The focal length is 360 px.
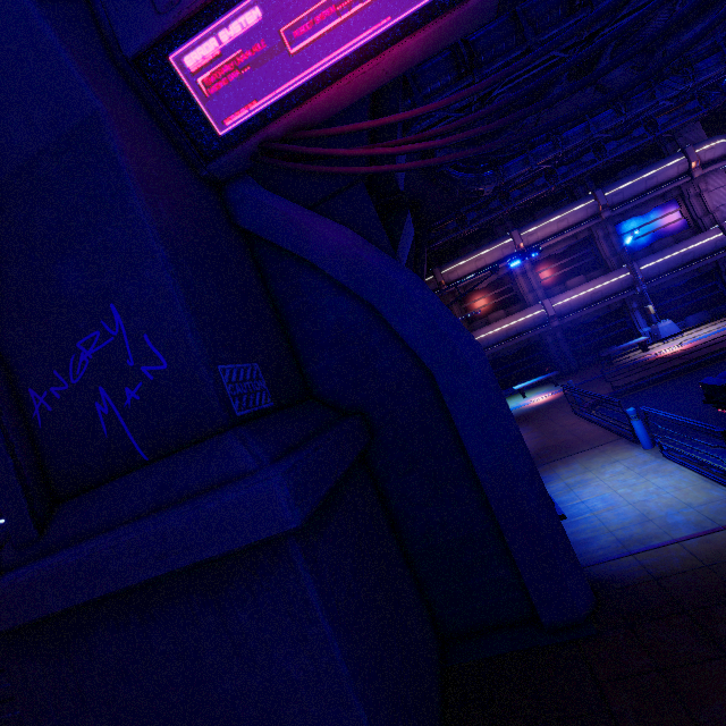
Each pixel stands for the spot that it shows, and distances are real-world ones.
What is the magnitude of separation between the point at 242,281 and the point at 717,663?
24.5 ft

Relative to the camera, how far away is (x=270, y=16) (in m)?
4.62

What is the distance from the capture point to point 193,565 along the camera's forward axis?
3.16 meters

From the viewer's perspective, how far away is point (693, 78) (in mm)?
13930

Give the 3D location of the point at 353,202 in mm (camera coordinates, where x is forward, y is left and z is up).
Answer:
(7598, 202, 3360)

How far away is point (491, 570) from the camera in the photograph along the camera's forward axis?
18.7 ft

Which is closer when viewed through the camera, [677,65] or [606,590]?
[606,590]

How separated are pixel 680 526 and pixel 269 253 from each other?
8459 millimetres

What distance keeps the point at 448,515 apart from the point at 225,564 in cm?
363

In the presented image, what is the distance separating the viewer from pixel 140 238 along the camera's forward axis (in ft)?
13.1

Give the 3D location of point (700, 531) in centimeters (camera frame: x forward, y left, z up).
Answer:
(591, -549, -274)

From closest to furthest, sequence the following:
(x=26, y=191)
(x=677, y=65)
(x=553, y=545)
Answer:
1. (x=26, y=191)
2. (x=553, y=545)
3. (x=677, y=65)

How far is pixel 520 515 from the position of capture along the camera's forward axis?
5270mm

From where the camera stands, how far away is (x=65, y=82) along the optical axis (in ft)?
12.9

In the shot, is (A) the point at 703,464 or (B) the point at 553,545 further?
(A) the point at 703,464

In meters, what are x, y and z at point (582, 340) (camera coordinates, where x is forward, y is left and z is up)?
(22.55, -13.63, 1.37)

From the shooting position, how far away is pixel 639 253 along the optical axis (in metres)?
21.5

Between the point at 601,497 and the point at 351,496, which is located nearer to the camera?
the point at 351,496

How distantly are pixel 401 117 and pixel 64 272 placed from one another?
15.8ft

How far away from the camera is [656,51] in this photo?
1363 cm

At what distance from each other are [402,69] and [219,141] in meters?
2.89

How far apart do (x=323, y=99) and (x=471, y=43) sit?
17.0 feet

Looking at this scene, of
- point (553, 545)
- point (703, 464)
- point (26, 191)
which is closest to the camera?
point (26, 191)
